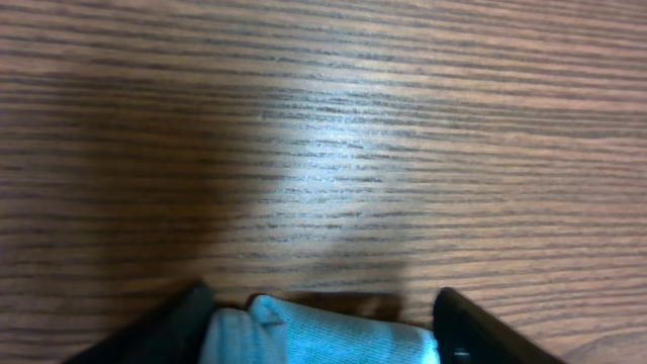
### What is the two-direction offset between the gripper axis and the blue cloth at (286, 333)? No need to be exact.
left: 1 cm; down: 1 cm

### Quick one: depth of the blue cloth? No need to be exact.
about 10 cm

